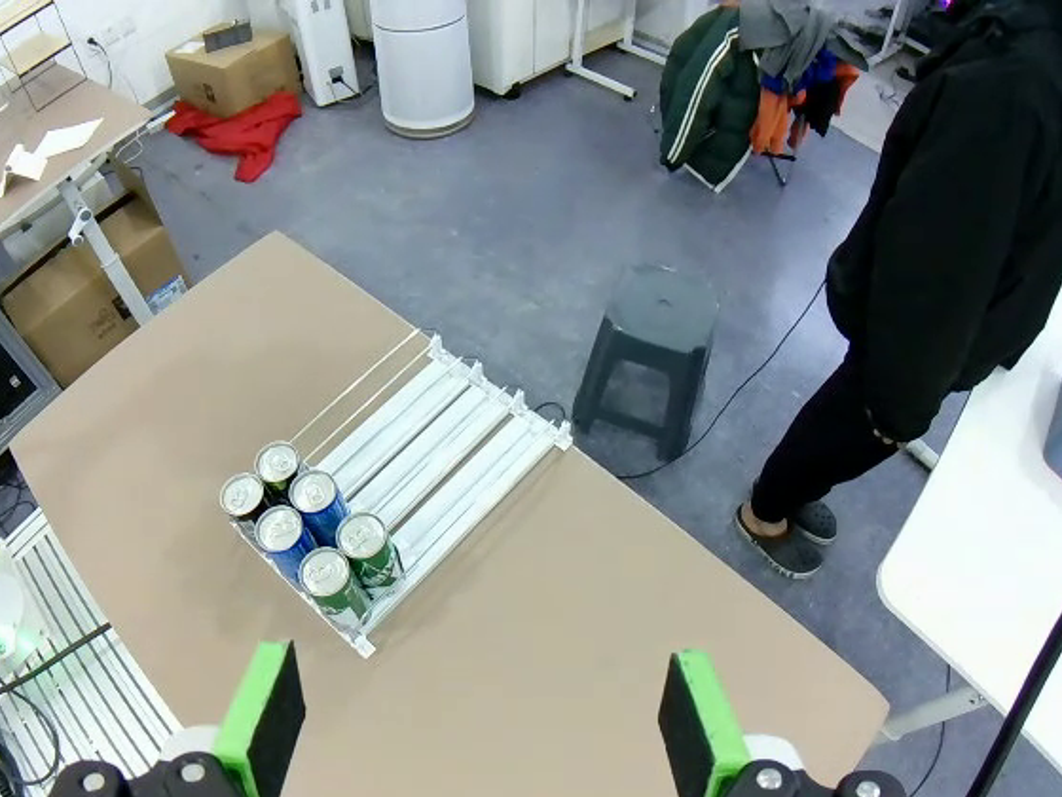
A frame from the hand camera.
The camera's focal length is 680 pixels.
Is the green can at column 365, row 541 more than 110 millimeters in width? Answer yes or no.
No
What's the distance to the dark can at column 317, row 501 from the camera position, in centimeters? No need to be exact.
About 70 centimeters
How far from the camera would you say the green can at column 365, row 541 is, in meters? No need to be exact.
About 0.68 meters
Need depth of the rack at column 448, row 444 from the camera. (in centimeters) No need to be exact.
About 88 centimeters
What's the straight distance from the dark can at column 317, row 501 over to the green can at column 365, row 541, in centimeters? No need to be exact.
About 7 centimeters
